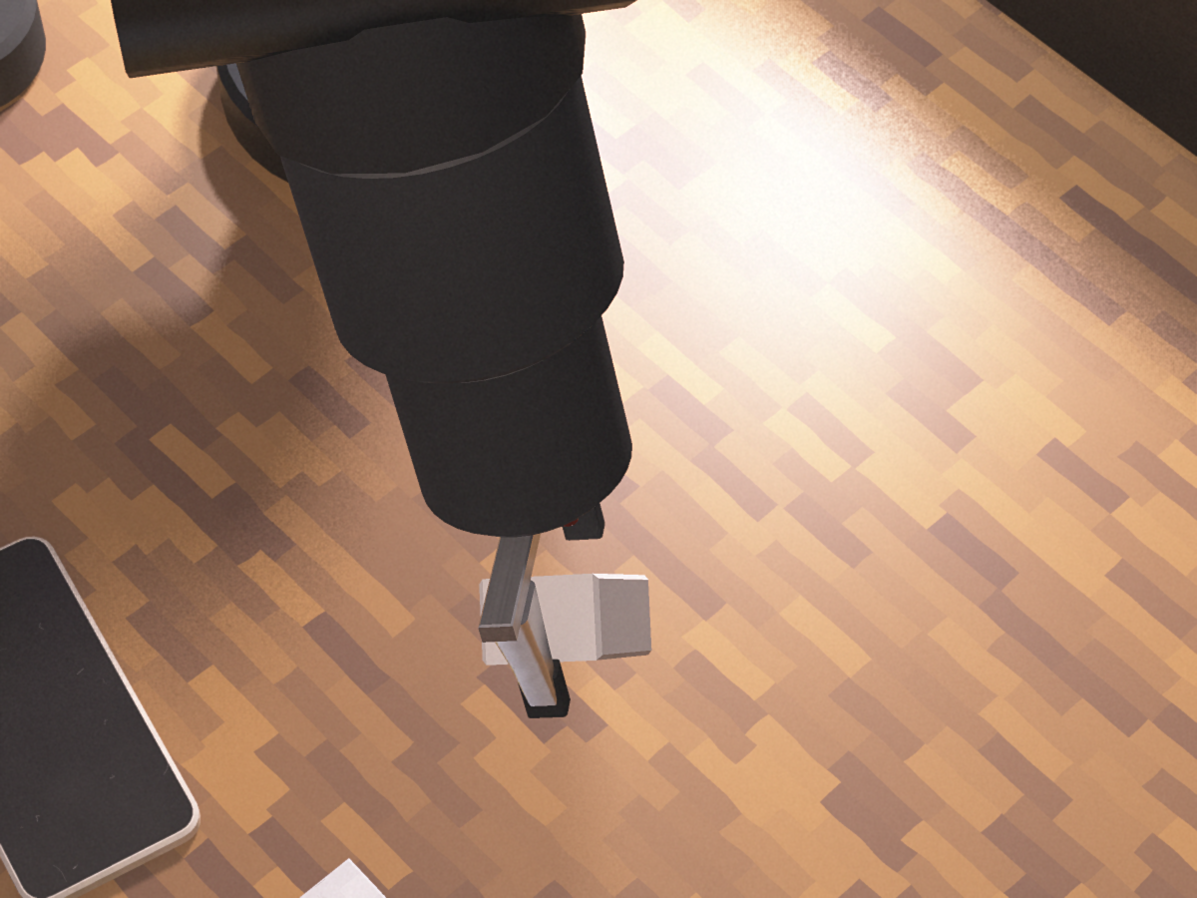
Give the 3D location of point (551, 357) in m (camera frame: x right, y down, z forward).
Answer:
(-0.012, -0.022, 0.668)

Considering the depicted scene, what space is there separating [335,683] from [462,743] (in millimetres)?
55

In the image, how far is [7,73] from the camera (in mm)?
1189

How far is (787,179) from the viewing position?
3.900ft

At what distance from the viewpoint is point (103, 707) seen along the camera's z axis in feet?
3.394

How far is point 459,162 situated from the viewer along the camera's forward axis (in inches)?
24.30

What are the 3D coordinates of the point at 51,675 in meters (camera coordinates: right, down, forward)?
(-0.207, 0.086, 1.042)

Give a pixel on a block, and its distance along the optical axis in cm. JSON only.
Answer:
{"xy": [589, 617], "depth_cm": 71.8}

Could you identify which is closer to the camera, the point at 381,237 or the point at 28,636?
the point at 381,237

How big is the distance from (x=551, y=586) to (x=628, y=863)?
314 mm

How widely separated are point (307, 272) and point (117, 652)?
19.3 centimetres

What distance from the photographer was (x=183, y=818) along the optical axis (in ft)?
3.313

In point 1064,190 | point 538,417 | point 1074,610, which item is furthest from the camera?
point 1064,190

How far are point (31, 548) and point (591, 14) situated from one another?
0.361m

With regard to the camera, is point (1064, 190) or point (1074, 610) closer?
point (1074, 610)

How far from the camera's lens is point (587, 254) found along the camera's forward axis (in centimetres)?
65.2

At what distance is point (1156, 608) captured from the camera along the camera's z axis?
3.523 ft

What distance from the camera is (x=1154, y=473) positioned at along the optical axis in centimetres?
110.8
